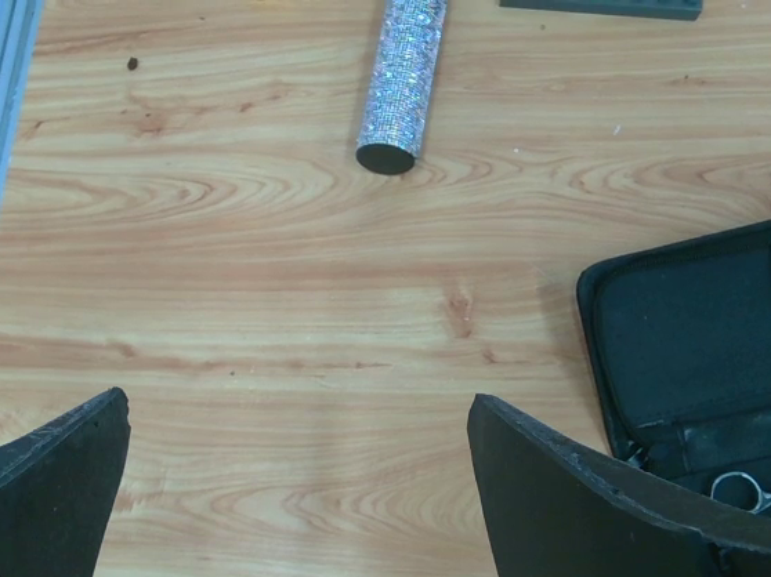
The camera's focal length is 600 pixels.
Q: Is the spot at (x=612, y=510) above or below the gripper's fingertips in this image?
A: Below
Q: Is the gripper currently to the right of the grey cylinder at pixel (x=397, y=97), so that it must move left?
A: No
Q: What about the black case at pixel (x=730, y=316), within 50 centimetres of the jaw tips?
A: Yes
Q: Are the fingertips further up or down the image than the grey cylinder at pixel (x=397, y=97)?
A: Down
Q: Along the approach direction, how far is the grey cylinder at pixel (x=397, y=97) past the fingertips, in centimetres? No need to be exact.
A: About 27 centimetres
